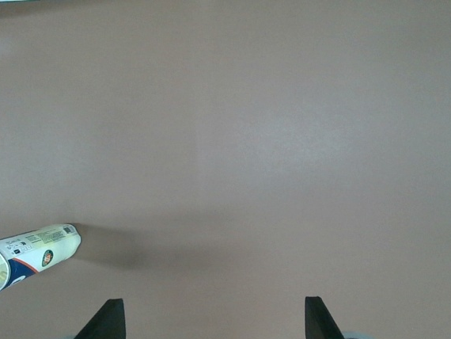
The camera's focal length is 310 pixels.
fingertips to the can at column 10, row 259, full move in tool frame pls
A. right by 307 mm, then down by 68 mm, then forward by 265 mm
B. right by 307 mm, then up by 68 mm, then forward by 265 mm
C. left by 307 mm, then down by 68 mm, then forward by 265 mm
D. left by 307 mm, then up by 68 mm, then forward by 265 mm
C

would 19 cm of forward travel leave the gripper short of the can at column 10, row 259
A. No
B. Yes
B

